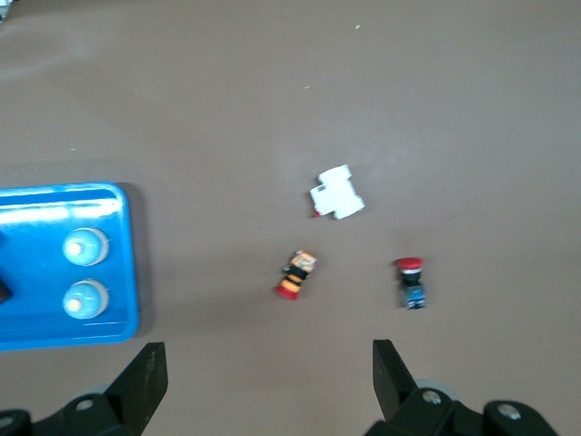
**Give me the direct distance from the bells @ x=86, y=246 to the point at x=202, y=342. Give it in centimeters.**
I'd say 24.6 centimeters.

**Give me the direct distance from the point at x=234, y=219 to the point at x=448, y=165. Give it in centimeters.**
I'd say 36.4 centimeters.

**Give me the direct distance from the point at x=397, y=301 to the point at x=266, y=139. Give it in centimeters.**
I'd say 34.6 centimeters.

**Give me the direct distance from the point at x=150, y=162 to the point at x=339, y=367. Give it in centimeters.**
I'd say 47.1 centimeters.

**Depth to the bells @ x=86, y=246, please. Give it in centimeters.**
That's 55.7 centimeters.

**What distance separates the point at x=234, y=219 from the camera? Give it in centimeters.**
Somewhere near 58.7 centimeters.

